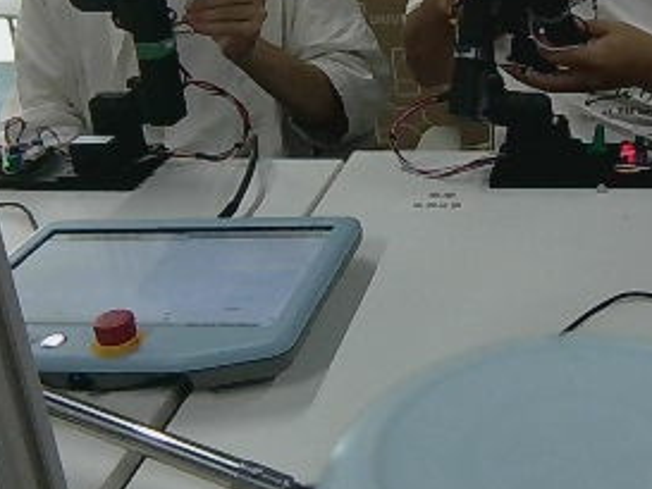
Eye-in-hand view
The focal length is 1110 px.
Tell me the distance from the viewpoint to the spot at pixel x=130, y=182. 116.4 centimeters.
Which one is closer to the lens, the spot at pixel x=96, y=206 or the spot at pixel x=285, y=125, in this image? The spot at pixel x=96, y=206.
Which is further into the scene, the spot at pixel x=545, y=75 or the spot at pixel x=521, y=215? The spot at pixel x=545, y=75.
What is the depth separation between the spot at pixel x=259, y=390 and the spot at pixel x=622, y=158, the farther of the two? 22.6 centimeters.
